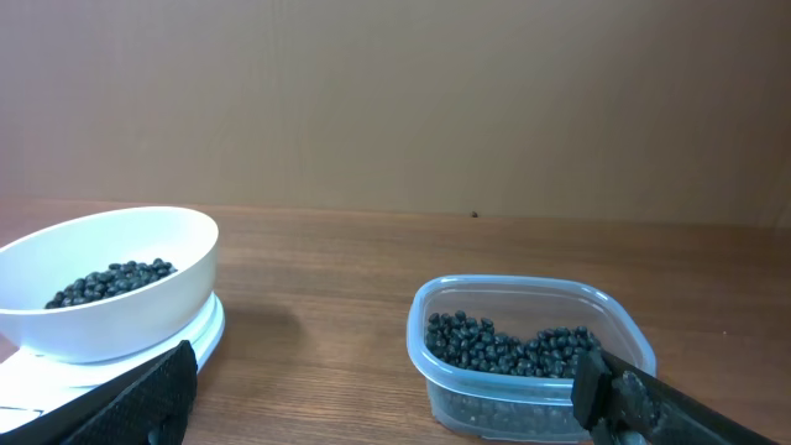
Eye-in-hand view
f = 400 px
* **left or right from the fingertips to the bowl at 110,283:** left
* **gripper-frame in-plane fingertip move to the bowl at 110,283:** left 9.7 inches; down 4.8 inches
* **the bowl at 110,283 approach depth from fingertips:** 8.6 inches
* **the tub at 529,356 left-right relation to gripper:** right
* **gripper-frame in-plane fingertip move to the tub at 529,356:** right 4.2 inches; down 6.1 inches
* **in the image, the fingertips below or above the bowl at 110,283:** below
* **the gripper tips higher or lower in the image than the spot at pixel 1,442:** higher
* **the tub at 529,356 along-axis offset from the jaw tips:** 6.7 inches
